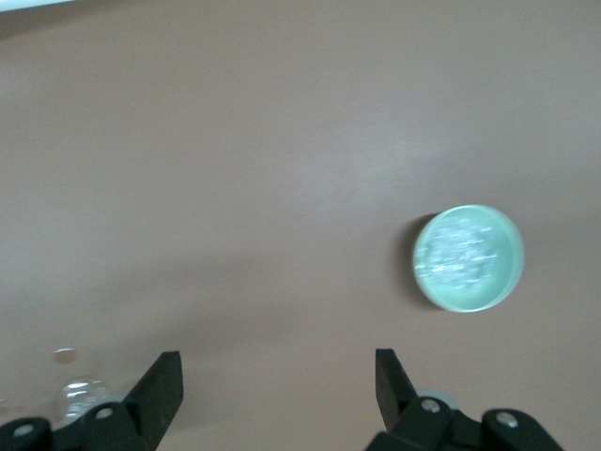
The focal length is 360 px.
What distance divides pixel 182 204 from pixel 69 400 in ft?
0.98

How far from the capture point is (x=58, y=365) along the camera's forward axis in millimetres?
475

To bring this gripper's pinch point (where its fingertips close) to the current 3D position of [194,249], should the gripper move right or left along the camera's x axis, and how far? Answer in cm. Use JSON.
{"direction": "left", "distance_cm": 13.2}

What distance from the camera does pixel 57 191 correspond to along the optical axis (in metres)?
0.47

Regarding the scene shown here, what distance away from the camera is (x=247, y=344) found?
1.609 ft

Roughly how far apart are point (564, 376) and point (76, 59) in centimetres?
80.0

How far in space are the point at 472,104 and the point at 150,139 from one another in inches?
17.25

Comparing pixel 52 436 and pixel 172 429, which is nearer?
pixel 52 436

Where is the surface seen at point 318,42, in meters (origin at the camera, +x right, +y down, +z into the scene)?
(0.022, -0.246, 0.482)

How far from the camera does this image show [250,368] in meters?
0.49

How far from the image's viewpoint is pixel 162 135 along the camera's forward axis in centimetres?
47.4

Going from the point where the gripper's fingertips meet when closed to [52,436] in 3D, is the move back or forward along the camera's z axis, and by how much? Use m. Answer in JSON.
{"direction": "back", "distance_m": 0.062}

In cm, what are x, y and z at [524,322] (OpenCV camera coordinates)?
(31.7, 13.7, 51.5)

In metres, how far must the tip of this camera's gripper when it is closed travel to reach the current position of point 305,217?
0.33

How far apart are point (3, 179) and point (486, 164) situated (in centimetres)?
64.3

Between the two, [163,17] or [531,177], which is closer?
[163,17]

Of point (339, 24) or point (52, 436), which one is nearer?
point (52, 436)

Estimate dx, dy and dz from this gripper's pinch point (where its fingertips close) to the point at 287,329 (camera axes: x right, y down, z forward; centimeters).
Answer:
(-0.9, 7.9, 33.0)

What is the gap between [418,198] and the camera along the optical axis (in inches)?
19.64

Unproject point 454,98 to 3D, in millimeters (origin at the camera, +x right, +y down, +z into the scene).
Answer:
(208, -177, 497)

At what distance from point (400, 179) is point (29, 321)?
52.7 cm

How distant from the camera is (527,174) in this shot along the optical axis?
19.98 inches

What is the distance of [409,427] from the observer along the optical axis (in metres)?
0.10

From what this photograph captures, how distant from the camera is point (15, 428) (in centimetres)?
9.7

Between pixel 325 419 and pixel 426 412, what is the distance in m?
0.45
